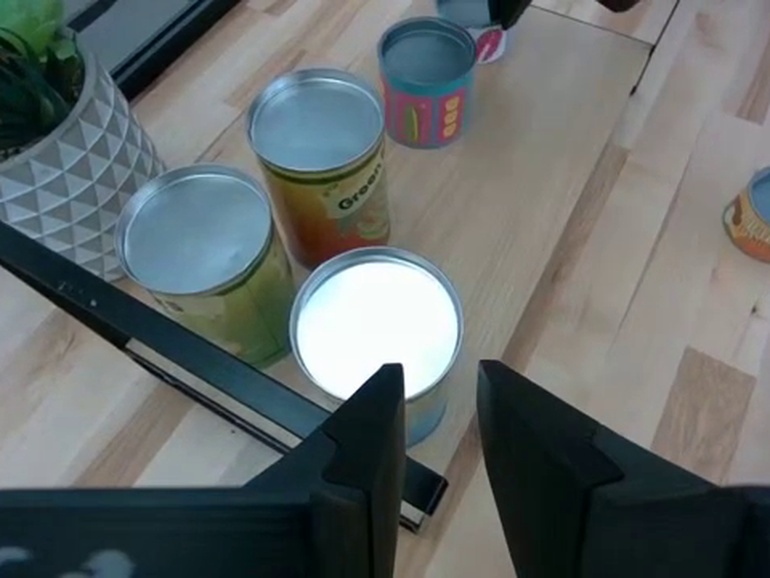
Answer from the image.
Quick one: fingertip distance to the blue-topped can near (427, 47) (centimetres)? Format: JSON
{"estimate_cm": 29.7}

